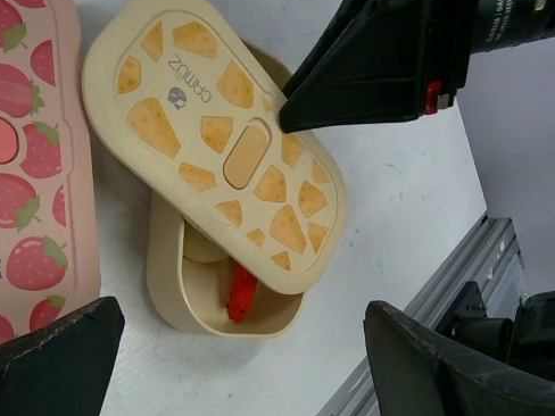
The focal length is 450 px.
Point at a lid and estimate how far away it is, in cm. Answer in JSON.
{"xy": [182, 102], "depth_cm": 22.6}
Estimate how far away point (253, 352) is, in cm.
32.2
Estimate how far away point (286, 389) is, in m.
0.34
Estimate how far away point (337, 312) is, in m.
0.39
